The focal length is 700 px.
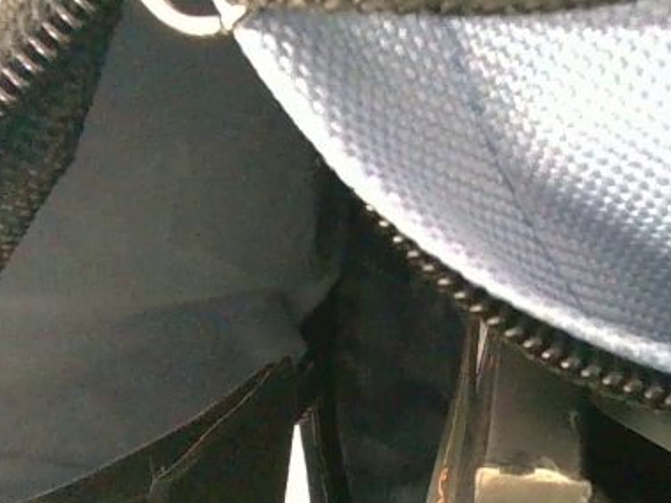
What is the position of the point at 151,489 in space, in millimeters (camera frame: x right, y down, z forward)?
(-22, 28, 85)

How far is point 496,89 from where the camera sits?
0.07 meters

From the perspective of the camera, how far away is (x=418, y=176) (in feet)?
0.23

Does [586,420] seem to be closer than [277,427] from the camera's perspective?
Yes

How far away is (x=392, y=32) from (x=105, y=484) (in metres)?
0.06

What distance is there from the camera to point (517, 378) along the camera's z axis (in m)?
0.09

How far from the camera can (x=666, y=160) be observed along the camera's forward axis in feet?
0.20

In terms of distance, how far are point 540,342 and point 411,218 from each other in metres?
0.02

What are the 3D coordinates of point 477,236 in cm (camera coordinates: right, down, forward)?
(1.4, -0.2, 7.0)

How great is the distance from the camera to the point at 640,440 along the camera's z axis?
3.53 inches

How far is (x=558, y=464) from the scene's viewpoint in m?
0.09

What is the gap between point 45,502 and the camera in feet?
0.27

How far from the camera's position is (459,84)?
67mm

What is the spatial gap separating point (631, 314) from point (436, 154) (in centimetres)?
2.7

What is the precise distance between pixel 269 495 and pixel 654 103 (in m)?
0.10

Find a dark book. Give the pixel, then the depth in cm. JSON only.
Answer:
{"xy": [501, 470], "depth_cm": 8.6}
